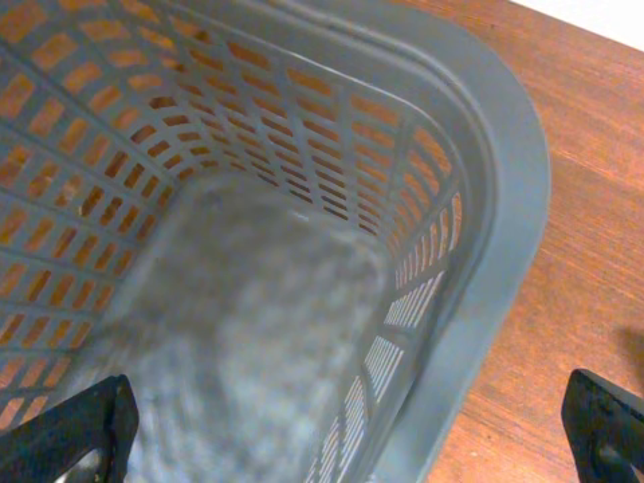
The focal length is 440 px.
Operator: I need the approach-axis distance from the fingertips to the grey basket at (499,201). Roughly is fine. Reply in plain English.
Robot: Something like 6 cm.
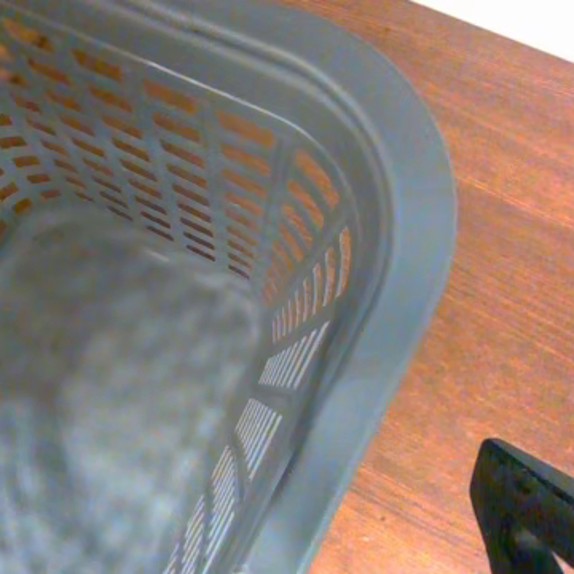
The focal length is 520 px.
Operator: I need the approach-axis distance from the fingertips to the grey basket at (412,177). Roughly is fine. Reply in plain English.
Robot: Something like 7 cm.
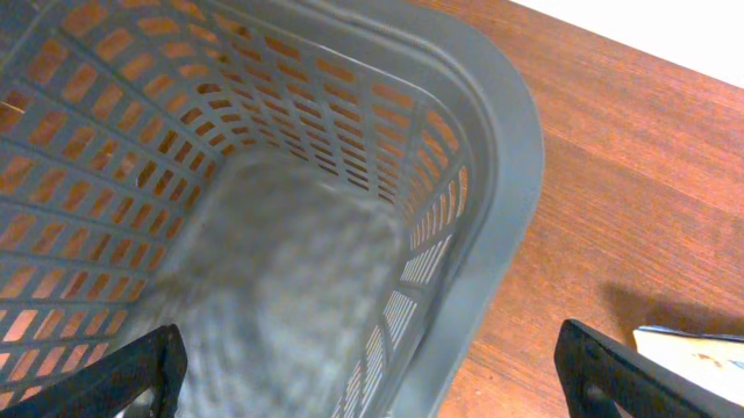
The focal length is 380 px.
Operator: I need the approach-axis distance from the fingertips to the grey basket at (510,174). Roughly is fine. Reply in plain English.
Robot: Something like 6 cm.
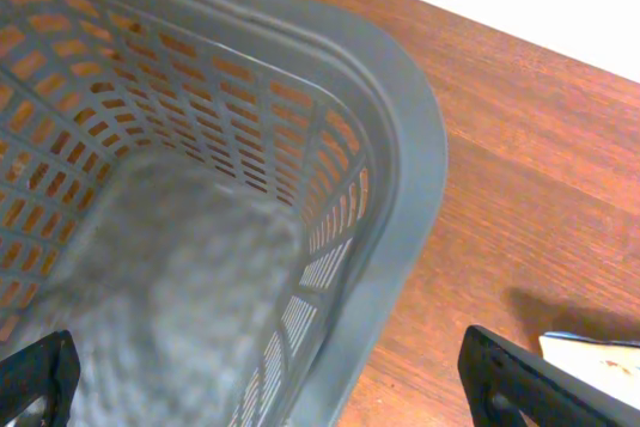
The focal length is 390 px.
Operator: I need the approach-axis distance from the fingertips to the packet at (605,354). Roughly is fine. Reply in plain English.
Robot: Something like 20 cm.
